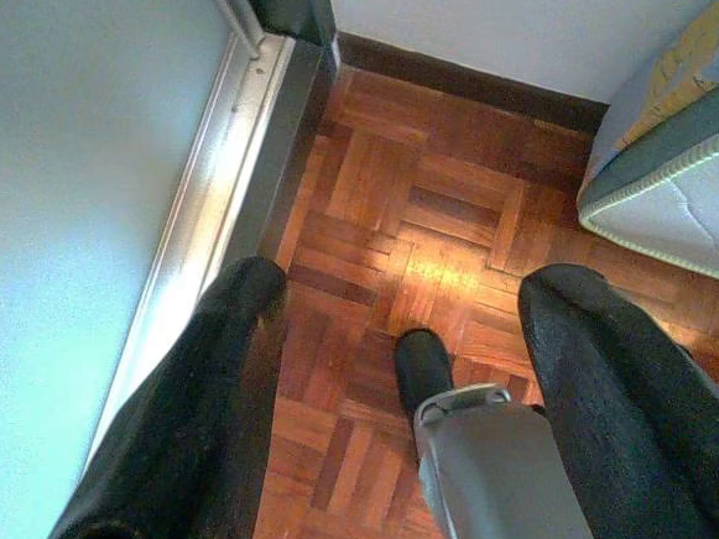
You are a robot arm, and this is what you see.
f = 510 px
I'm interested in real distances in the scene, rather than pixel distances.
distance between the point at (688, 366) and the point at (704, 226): 442 millimeters
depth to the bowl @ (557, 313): Bowl not visible
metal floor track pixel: (204, 210)
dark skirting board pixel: (464, 79)
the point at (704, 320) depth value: 642 millimeters
